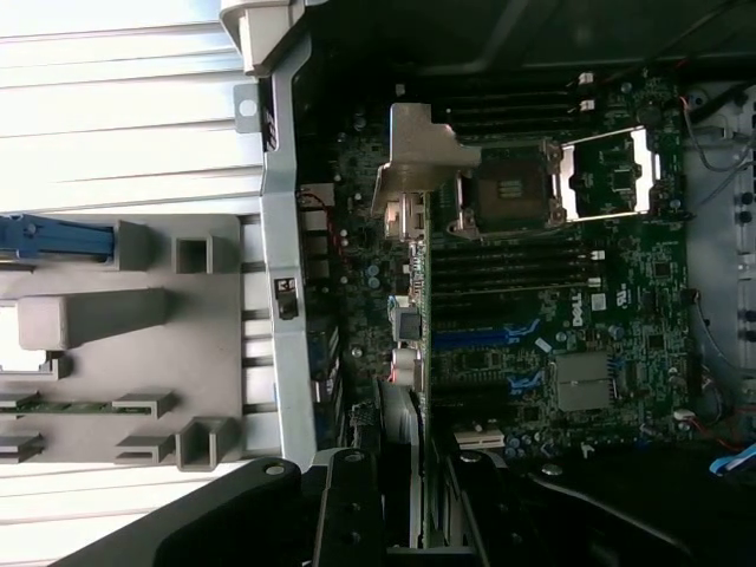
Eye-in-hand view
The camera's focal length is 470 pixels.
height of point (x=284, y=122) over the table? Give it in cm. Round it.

15 centimetres

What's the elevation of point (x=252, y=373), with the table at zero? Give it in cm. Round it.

0 centimetres

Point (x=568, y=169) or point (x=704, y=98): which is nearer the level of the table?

point (x=704, y=98)

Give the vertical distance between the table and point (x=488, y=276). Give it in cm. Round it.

2 centimetres

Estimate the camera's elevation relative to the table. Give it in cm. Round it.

39 centimetres

